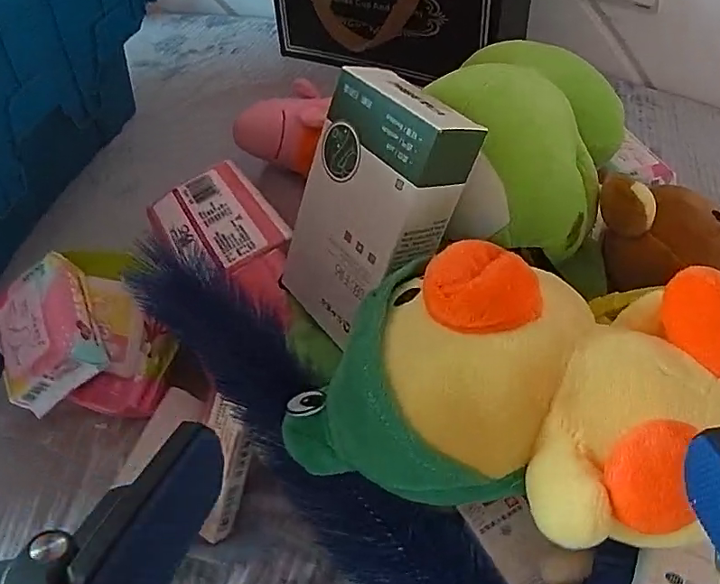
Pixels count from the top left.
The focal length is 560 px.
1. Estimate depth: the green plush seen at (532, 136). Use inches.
~11.3 in
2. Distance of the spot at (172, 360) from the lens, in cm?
~35.1 cm
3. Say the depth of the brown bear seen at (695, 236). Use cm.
~29.5 cm
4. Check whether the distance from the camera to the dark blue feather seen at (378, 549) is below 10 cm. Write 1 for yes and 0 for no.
0
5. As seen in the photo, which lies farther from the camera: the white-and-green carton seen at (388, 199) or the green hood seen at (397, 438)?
The white-and-green carton
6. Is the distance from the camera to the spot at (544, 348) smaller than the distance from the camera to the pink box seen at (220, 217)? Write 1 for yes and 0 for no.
1
